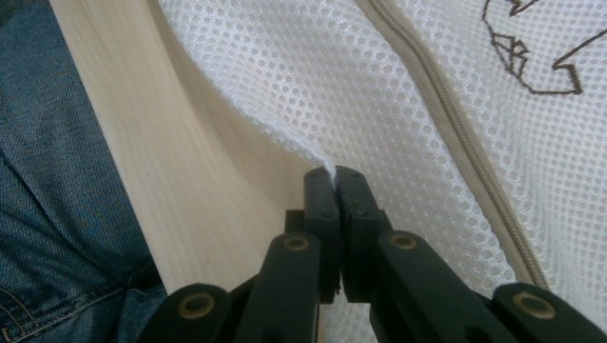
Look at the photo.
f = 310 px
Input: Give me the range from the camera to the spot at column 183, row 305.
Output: 5.7 cm
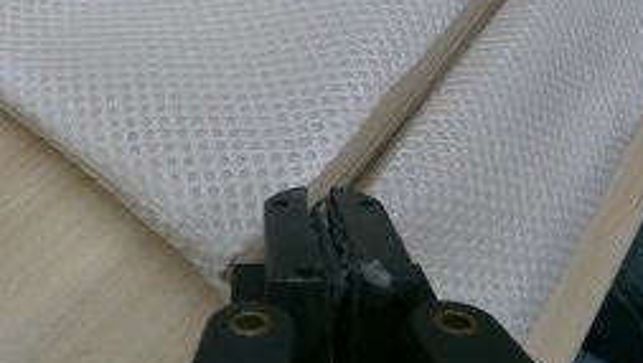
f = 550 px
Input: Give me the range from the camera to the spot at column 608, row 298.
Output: 30.7 cm
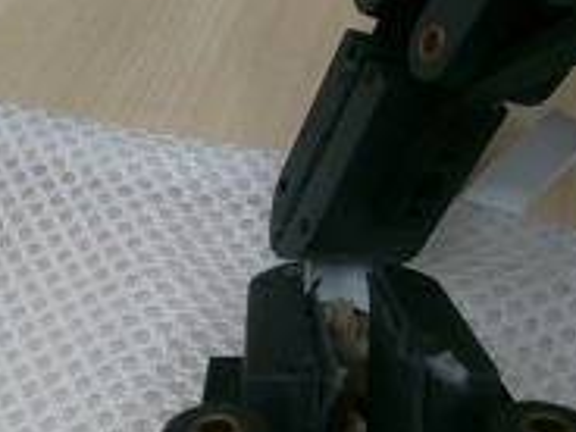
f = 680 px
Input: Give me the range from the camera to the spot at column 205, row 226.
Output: 12.6 cm
